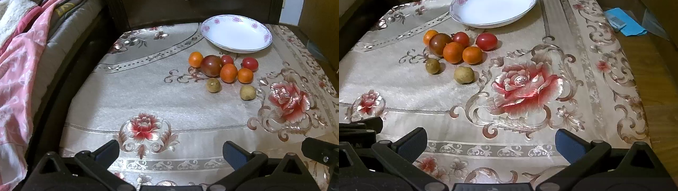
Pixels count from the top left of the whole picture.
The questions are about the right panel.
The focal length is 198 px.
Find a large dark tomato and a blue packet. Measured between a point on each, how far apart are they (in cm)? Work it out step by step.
Large dark tomato: at (439, 44), depth ≈ 31.6 cm
Blue packet: at (621, 24), depth ≈ 71.5 cm
Gap in the image plane ≈ 67.2 cm
Depth gap = 71.5 − 31.6 = 39.9 cm
Total distance = √(gap in the image plane² + depth gap²) = √(67.2² + 39.9²) = 78.2 cm
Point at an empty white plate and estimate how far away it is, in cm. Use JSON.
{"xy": [494, 4], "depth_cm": 41.2}
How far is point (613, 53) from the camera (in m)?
0.284
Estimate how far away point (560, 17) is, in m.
0.363
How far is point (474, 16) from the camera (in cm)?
39.1
